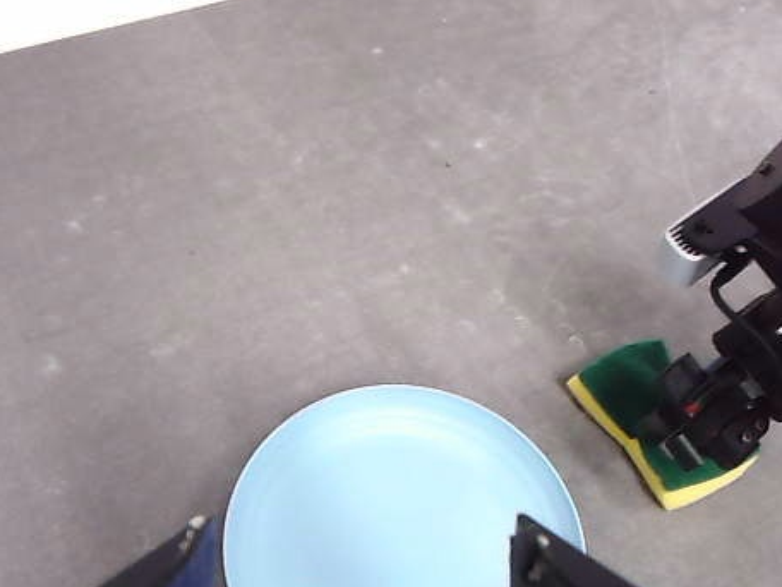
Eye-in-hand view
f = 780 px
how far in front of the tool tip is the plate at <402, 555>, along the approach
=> Around 0.271 meters to go.
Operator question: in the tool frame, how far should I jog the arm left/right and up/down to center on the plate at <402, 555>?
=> To line the gripper up with the plate at <402, 555> in its own frame, it should move 0.023 meters to the right and 0.177 meters down.
